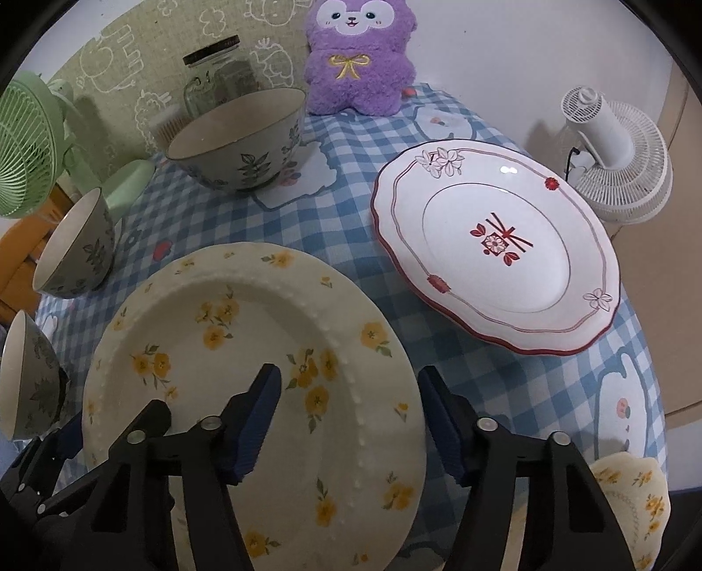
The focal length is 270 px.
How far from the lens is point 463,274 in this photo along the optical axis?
0.495 ft

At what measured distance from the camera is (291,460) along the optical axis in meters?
0.110

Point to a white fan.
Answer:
[614,153]

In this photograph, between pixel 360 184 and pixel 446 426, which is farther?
pixel 360 184

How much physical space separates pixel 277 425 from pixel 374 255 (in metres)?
0.114

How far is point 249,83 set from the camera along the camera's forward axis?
23.4cm

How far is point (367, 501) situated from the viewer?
7.9 centimetres

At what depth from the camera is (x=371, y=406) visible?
0.097 m

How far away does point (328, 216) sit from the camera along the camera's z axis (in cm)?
18.9

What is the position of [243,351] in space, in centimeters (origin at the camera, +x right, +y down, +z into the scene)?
(-5.7, 2.7, 13.8)

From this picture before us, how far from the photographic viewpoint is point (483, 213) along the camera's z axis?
17.2 centimetres

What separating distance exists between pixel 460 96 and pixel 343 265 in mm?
443

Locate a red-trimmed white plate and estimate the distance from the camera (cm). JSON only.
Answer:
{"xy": [496, 250], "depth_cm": 15.6}

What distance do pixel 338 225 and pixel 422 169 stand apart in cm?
7.3

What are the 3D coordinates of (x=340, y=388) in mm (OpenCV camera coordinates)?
(-4, 36, 108)

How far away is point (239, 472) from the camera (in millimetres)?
63

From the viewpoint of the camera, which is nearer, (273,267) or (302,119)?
(273,267)

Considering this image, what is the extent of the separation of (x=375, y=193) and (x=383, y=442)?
0.130 metres

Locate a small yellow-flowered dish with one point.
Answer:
[632,496]

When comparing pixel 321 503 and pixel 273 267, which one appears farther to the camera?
pixel 273 267
